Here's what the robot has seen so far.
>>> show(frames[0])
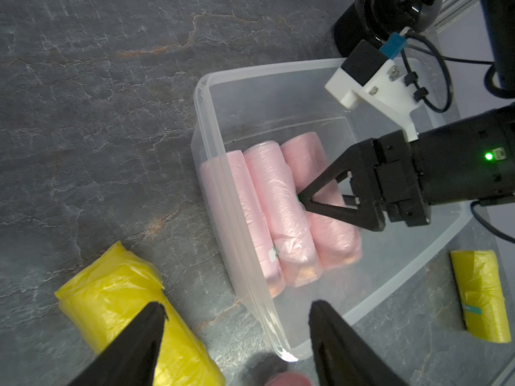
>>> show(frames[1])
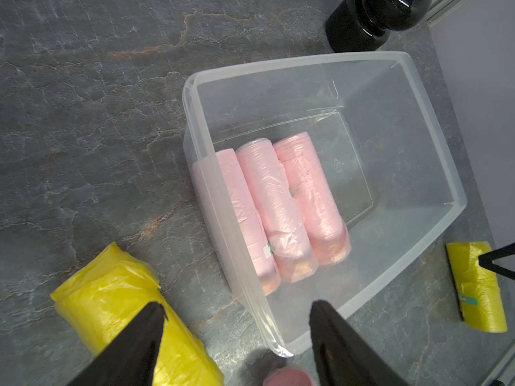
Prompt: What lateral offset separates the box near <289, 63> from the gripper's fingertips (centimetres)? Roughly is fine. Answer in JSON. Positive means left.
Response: {"left_cm": -5}

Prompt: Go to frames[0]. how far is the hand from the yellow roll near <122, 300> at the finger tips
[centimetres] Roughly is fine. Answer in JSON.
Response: {"answer_cm": 9}

